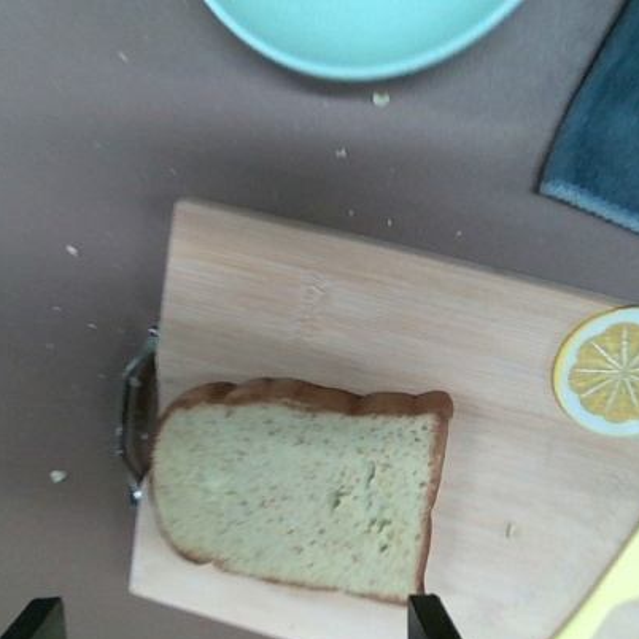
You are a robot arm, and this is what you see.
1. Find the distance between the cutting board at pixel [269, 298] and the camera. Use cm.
about 28.0 cm
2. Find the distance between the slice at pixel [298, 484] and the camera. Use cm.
about 29.7 cm
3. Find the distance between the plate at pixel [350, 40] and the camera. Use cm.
about 21.3 cm
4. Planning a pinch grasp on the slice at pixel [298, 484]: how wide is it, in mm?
about 137 mm
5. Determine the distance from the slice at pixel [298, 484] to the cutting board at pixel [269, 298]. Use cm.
about 9.0 cm
